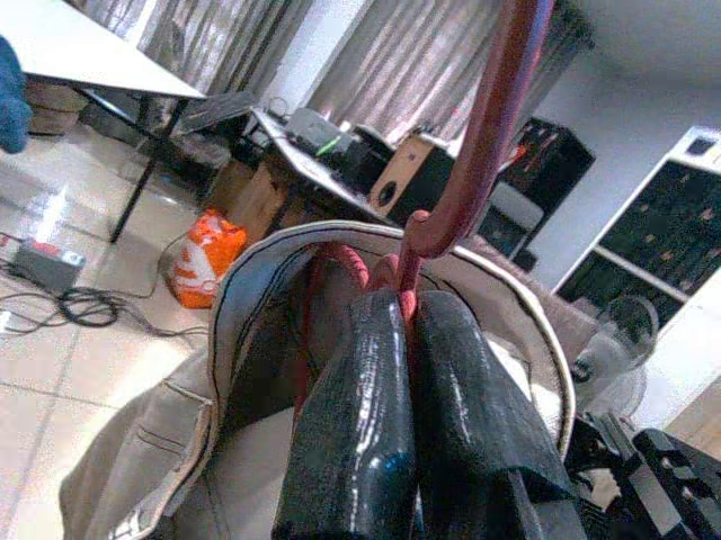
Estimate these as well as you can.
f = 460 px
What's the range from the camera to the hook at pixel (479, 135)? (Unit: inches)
2.5
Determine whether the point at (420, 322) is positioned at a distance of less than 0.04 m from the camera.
no
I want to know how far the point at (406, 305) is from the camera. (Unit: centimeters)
8.7
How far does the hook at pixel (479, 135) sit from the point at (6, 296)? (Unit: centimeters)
147.4
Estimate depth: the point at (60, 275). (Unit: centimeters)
128.1
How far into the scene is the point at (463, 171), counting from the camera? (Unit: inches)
2.6
